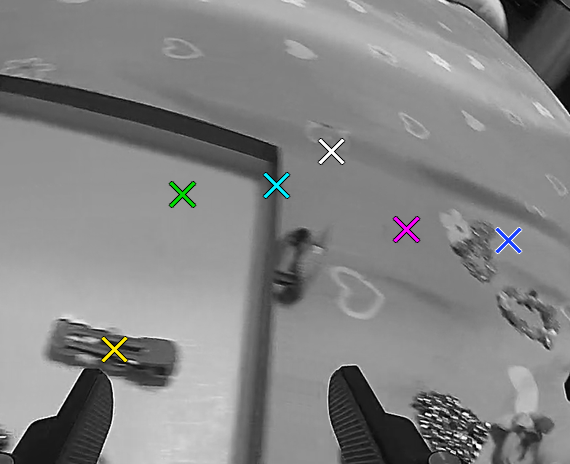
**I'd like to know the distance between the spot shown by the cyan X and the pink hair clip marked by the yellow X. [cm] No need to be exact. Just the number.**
14

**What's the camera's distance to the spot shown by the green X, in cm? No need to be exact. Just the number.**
27

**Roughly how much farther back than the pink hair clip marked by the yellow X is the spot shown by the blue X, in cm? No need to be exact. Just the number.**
21

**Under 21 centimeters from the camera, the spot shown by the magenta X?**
no

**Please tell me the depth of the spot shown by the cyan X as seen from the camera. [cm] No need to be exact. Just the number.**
27

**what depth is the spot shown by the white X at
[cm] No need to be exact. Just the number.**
36

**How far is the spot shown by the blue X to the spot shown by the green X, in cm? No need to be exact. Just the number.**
30

